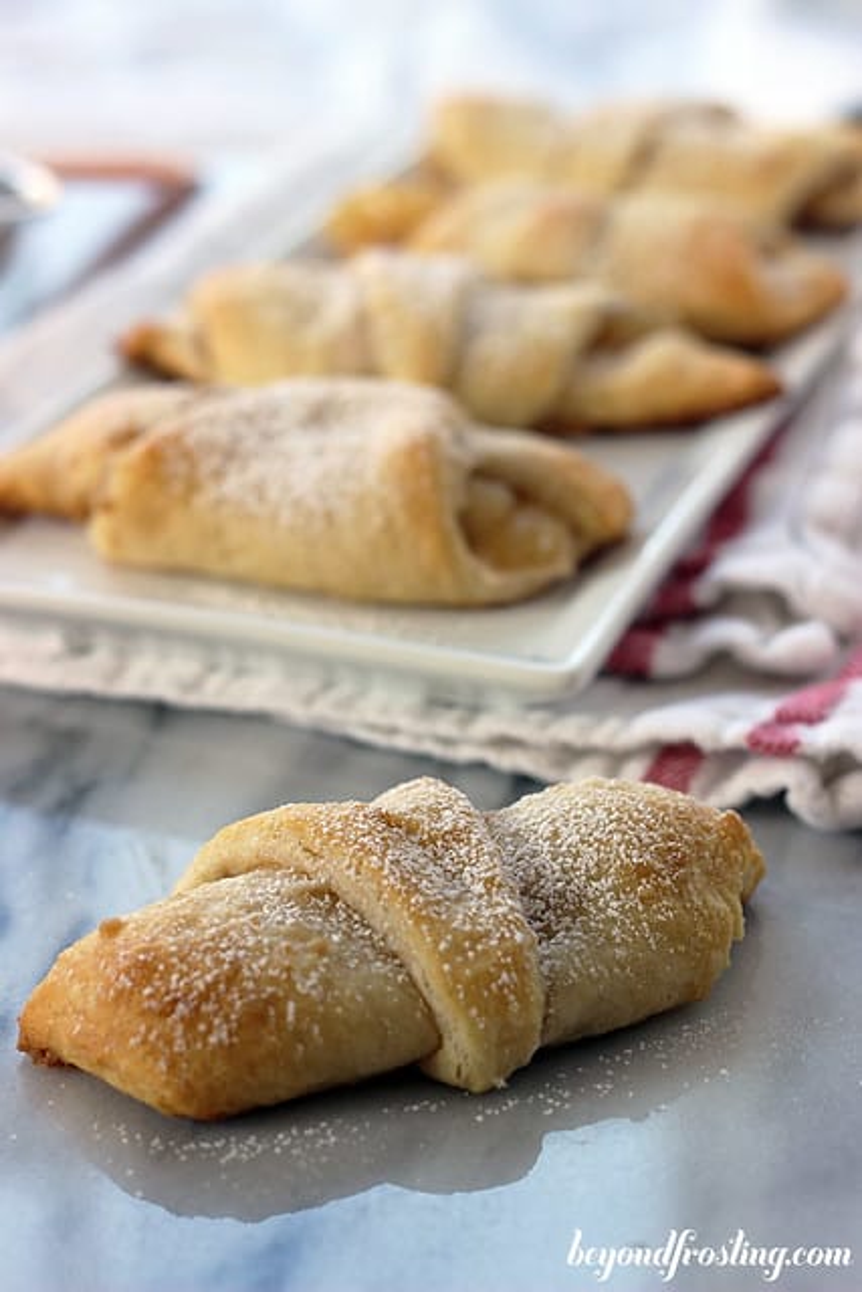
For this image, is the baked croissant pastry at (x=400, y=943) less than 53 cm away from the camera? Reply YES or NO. YES
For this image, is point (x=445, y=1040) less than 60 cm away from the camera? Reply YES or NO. YES
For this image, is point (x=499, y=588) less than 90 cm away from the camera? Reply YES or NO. YES
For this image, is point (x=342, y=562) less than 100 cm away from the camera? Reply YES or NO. YES
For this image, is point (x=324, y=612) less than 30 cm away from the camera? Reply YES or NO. NO
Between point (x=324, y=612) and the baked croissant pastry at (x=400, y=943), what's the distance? roughly 13.6 cm
